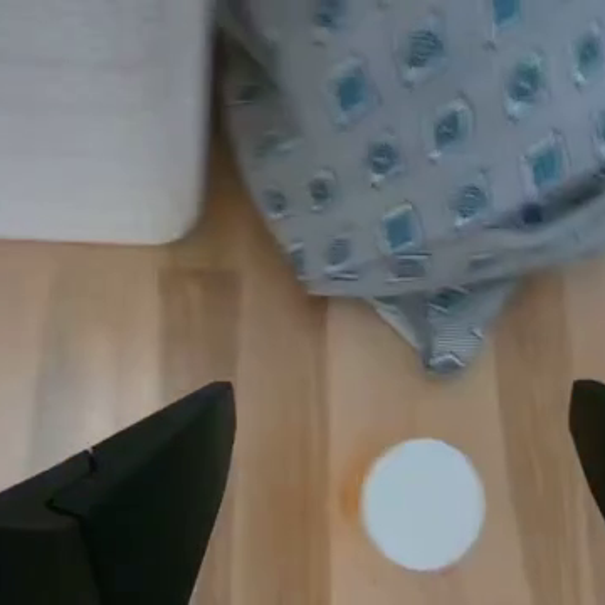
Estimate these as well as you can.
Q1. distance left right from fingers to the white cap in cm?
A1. Roughly 1.2 cm right for the white cap.

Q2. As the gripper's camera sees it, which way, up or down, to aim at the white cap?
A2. In the picture, down.

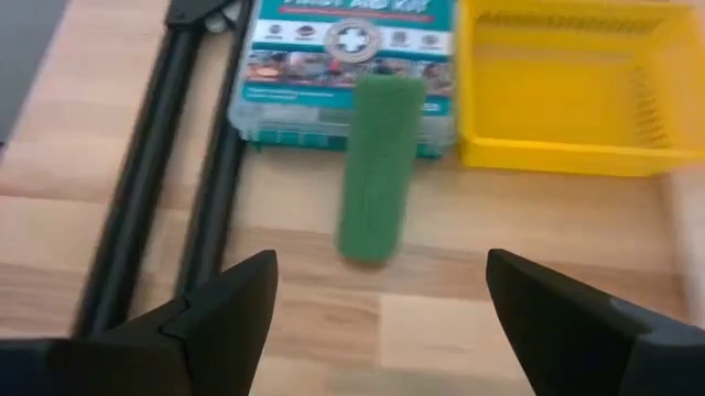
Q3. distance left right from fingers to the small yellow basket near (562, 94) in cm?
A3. Roughly 14.6 cm right for the small yellow basket near (562, 94).

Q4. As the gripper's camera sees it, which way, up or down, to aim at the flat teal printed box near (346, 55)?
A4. In the picture, up.

